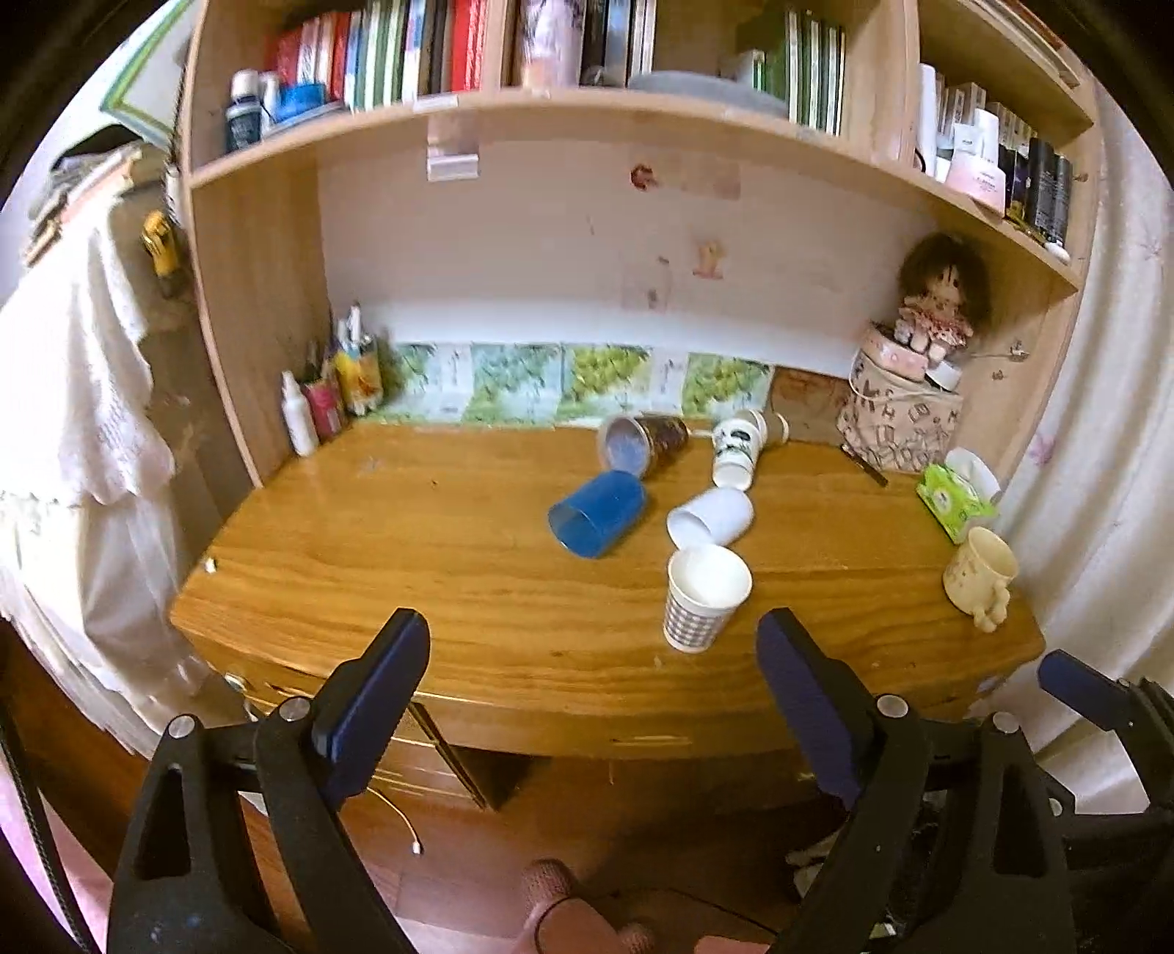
Within the frame, could more equal-width items be lined up side by side to the right of the green tissue pack located at [943, 492] than to its left?
Answer:
no
With x increasing rightward in the image, would sorting the list [the plain white cup located at [715, 518], the green tissue pack located at [943, 492]] by descending x leave it unchanged?
Answer:
no
